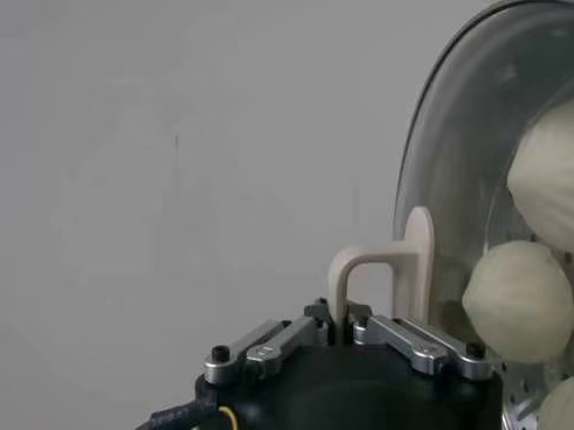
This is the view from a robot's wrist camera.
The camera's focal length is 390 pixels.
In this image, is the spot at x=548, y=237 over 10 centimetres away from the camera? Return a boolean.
True
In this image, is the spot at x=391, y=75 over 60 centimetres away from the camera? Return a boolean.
False
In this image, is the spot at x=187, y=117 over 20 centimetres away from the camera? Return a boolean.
True
